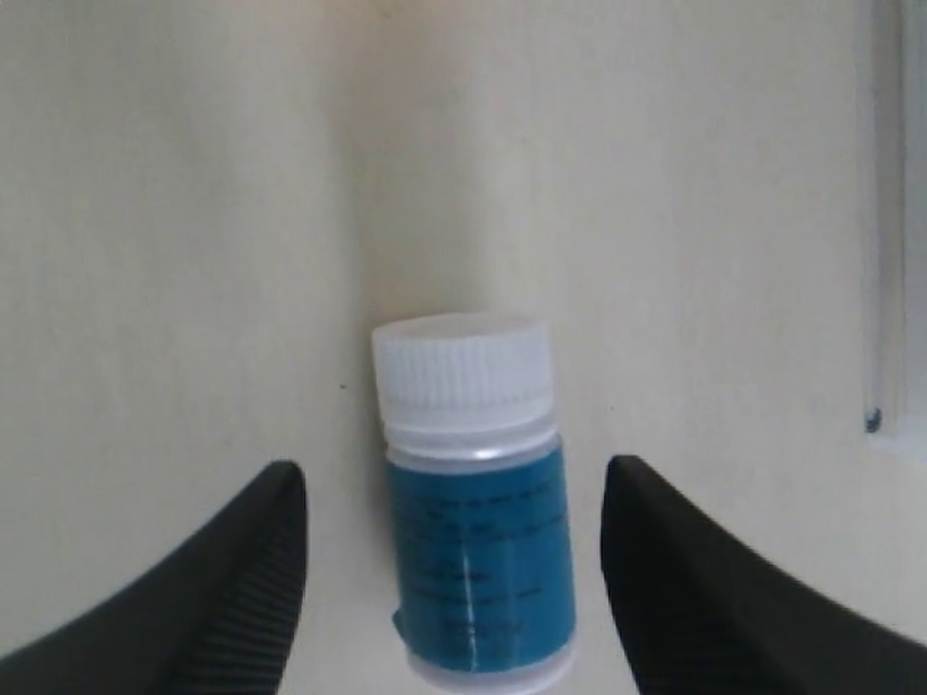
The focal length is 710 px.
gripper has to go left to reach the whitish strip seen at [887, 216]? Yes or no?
No.
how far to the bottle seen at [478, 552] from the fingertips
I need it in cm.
1.9 centimeters.
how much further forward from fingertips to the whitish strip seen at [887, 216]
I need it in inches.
5.5 inches.
